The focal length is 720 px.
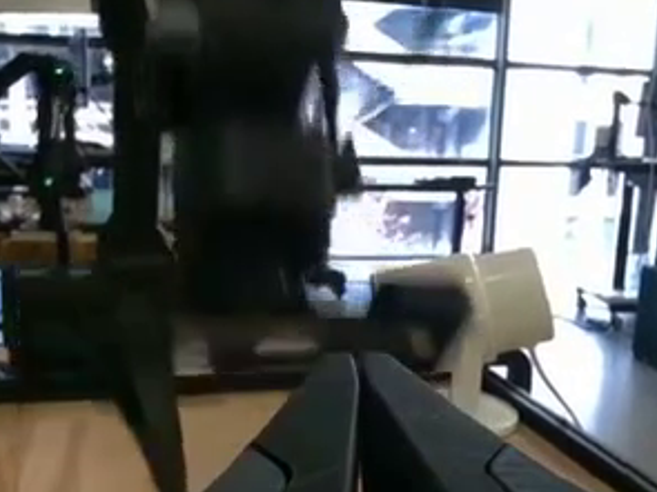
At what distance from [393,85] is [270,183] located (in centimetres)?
431.3

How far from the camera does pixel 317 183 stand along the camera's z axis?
0.858 feet

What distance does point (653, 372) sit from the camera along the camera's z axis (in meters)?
3.496

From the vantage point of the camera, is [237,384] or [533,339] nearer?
[533,339]

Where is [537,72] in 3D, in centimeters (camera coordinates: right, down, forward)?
(129.3, -107.6, 458.0)

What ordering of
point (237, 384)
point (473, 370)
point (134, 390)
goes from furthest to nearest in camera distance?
point (237, 384), point (473, 370), point (134, 390)

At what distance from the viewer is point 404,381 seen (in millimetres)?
94

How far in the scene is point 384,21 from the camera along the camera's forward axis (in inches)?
172.59

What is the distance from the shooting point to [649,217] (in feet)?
13.083

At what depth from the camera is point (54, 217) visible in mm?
1745

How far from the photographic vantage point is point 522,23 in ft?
14.891

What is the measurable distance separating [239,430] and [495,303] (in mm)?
256

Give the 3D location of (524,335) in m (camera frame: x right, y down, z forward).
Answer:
(0.175, 0.080, 0.657)

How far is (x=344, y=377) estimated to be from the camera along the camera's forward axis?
9.5 centimetres

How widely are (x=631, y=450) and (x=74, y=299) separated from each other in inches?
108.02

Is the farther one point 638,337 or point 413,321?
point 638,337

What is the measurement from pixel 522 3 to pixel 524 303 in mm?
4288

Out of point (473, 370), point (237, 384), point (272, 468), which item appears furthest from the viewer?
point (237, 384)

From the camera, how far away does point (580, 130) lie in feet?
15.143

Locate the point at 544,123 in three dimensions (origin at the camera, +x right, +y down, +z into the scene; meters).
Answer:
(1.342, -0.762, 4.600)

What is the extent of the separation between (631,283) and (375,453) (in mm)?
4251

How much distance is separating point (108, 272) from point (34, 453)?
38.8cm

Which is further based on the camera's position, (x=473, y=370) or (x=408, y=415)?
(x=473, y=370)
